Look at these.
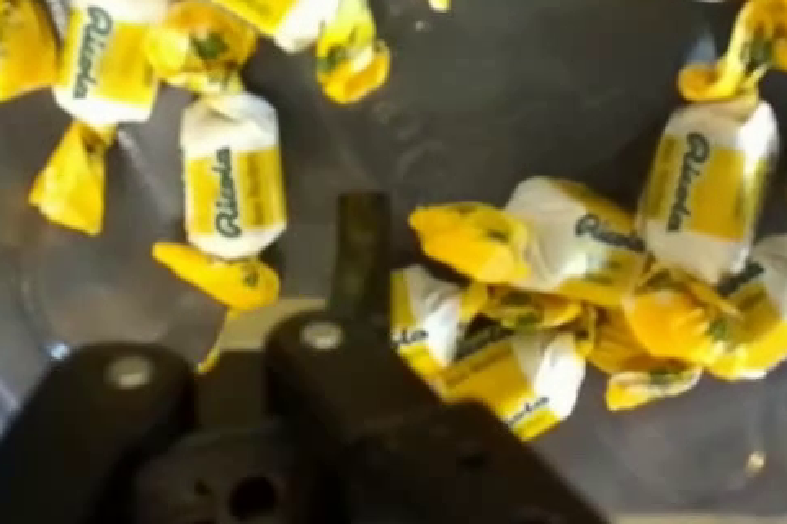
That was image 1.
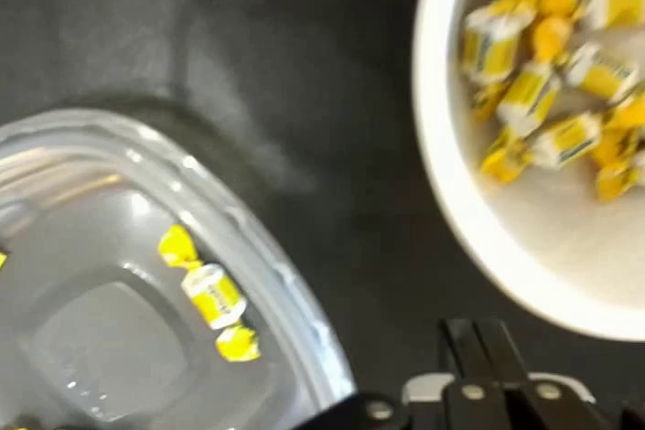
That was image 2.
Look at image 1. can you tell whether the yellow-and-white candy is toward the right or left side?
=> left
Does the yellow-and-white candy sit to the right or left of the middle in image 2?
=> right
